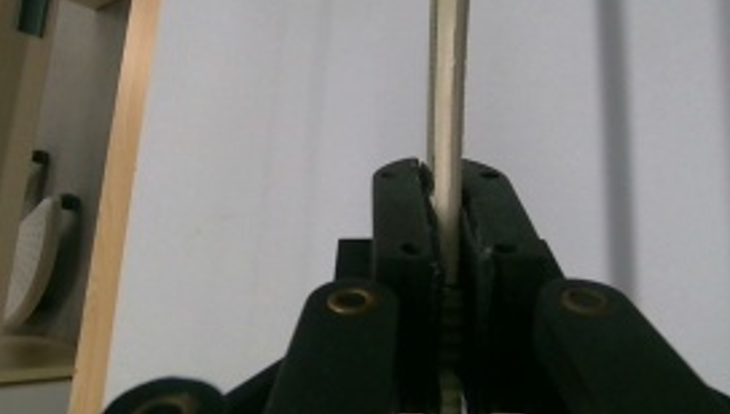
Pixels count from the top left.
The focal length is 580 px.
- Hey, which is nearer the camera, the spot at 607,334 or the spot at 229,92?
(a) the spot at 229,92
(b) the spot at 607,334
- (b) the spot at 607,334
- Hey, which is nearer the camera, the spot at 272,192 or the spot at 398,135?
(a) the spot at 272,192
(b) the spot at 398,135
- (b) the spot at 398,135
- Hey, which is nearer the camera, the spot at 693,30 or the spot at 500,157?
(a) the spot at 693,30
(b) the spot at 500,157
- (a) the spot at 693,30
